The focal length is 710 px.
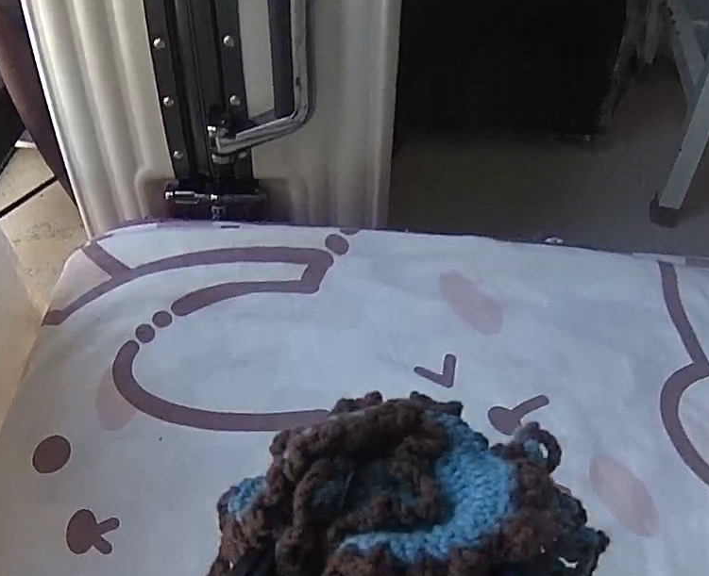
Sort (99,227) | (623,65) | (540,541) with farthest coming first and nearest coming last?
(623,65) > (99,227) > (540,541)

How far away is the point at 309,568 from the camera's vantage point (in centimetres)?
12.6

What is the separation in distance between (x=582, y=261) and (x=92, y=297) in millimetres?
306

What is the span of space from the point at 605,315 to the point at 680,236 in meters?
0.398

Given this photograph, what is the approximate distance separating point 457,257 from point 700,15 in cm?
75.4

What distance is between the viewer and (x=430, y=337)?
0.391 meters

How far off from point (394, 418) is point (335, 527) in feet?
0.093

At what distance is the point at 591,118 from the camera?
0.792 meters

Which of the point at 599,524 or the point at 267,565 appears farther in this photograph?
the point at 599,524

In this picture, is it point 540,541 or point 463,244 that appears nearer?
point 540,541

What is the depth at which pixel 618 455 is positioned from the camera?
1.119 ft

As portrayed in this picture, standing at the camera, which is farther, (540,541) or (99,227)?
(99,227)

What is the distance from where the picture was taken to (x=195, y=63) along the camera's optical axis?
39.7 cm

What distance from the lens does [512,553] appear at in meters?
0.118

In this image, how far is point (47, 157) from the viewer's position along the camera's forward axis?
1.606 ft

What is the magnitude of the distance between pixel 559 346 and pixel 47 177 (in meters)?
0.476

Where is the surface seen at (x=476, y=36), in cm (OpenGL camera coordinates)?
(12.9, 28.0, -73.3)

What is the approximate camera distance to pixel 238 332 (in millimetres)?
394

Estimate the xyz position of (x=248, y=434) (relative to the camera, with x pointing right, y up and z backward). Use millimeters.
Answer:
(-54, -74, -351)

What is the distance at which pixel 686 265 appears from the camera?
1.415 ft

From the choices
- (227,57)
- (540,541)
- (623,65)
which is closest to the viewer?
(540,541)

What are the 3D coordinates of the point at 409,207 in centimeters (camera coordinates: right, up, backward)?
(5.6, 8.5, -73.5)

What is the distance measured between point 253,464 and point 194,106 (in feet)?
0.738
